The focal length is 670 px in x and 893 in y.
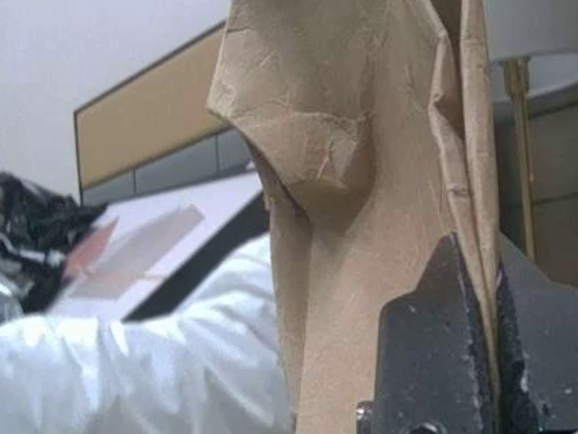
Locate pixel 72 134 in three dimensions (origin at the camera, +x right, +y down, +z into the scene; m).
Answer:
(-0.774, -0.221, 2.678)

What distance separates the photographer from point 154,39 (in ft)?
7.565

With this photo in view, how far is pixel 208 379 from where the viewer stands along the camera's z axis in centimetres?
81.1

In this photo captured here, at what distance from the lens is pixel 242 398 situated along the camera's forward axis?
0.819 m

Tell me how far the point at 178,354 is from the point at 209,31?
1360 millimetres

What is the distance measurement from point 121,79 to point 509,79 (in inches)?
62.93

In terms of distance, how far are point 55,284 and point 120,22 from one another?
4.112 ft

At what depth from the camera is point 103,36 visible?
8.206 ft

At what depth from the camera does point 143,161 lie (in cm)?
222.3

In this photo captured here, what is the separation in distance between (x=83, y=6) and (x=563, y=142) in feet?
6.162

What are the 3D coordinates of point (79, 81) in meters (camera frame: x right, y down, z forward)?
(-0.733, -0.357, 2.623)

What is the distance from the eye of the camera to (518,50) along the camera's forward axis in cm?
106.7

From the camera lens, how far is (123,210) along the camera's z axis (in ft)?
5.176

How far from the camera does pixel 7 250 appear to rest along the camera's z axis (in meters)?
1.437

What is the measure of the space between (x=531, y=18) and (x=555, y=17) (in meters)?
0.041

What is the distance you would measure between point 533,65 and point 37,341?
86.1 centimetres

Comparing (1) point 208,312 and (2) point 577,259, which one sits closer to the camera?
(1) point 208,312

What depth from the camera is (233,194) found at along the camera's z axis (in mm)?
1114

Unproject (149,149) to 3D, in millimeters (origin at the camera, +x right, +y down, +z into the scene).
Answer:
(-416, -152, 2203)
